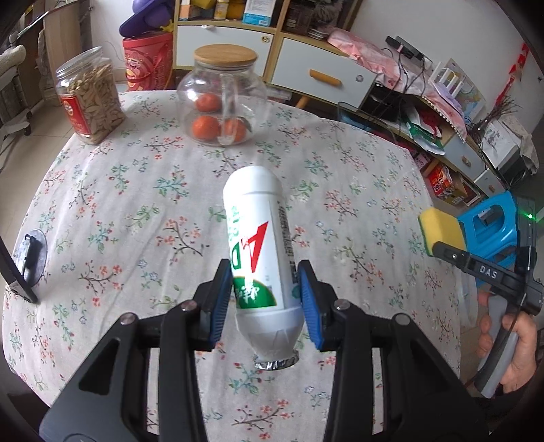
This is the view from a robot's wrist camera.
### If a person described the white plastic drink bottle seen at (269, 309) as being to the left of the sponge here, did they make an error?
no

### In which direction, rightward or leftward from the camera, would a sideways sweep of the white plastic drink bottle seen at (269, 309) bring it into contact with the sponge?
rightward

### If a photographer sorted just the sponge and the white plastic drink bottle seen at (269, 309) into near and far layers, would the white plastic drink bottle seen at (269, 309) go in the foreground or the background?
the foreground

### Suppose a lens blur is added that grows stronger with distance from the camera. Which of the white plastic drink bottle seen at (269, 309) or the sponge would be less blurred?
the white plastic drink bottle

